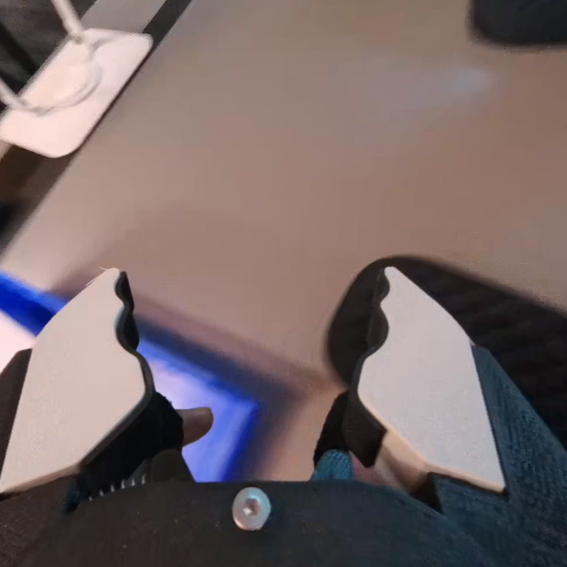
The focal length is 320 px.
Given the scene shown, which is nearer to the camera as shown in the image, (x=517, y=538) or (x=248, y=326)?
(x=517, y=538)

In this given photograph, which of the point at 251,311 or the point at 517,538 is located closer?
the point at 517,538

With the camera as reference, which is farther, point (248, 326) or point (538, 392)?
point (248, 326)

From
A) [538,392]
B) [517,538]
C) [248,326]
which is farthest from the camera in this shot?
[248,326]

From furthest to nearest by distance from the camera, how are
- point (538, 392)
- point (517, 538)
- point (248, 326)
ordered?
point (248, 326)
point (538, 392)
point (517, 538)

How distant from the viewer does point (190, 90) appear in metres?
0.406

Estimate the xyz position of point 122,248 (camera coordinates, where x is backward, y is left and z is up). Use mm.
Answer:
(-337, 179, 39)

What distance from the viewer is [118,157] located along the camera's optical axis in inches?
15.16

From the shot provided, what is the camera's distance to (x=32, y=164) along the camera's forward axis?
40.7cm

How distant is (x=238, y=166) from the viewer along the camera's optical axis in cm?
35.1

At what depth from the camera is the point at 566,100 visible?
1.044ft

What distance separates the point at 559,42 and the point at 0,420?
49.6 centimetres

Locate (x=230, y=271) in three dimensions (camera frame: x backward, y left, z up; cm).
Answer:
(-30.7, 5.3, 1.2)

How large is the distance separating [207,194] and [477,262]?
0.261 meters

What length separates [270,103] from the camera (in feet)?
1.234

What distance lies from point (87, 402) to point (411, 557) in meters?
0.065

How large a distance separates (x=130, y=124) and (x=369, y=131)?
0.299 meters

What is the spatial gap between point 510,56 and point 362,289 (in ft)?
0.965

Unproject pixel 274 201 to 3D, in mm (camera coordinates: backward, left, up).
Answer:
(-327, 11, 83)

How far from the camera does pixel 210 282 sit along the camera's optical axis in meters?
0.306

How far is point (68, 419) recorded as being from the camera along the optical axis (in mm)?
62

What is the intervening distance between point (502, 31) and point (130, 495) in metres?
0.474

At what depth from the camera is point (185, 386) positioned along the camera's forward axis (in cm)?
27.2
